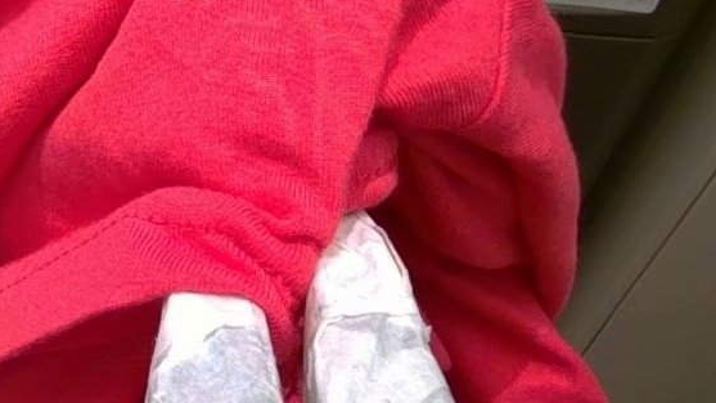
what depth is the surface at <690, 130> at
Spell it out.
eighty centimetres
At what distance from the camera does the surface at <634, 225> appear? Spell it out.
eighty-seven centimetres
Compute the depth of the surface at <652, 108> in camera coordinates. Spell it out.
eighty-two centimetres
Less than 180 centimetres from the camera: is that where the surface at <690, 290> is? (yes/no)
yes
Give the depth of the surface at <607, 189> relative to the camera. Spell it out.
eighty-eight centimetres
